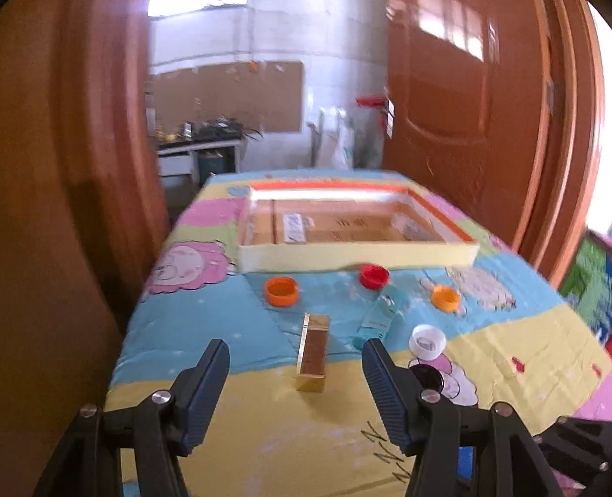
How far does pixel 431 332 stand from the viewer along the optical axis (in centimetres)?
19.5

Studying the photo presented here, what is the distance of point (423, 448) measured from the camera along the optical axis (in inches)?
2.00

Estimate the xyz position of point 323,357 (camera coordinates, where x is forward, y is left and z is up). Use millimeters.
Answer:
(165, -12, -71)

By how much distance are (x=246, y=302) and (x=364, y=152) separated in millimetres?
1802

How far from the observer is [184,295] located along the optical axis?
0.234 metres

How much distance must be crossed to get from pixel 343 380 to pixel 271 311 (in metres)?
0.089

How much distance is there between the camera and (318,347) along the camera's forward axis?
6.76 inches

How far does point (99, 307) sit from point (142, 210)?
0.464 feet

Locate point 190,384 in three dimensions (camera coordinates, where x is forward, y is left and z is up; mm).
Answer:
(76, 39, -46)

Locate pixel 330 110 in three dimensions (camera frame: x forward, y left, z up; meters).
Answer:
(2.113, -0.222, 1.214)

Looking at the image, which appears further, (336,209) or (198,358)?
(336,209)

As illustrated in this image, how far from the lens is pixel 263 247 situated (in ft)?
0.848

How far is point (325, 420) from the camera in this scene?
0.453 feet

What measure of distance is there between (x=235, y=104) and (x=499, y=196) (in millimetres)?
2024

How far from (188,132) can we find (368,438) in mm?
2270

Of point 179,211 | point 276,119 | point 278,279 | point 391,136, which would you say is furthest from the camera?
point 276,119

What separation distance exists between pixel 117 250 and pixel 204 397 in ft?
0.804

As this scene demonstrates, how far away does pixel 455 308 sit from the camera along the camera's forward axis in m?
0.230

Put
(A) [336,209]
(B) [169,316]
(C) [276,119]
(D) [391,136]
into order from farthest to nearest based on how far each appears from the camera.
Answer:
(C) [276,119] > (D) [391,136] > (A) [336,209] > (B) [169,316]

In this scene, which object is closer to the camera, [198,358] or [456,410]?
[456,410]

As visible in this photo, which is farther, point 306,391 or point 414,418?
point 306,391

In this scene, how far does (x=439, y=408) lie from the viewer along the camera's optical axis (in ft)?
0.207

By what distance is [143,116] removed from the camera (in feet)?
0.834
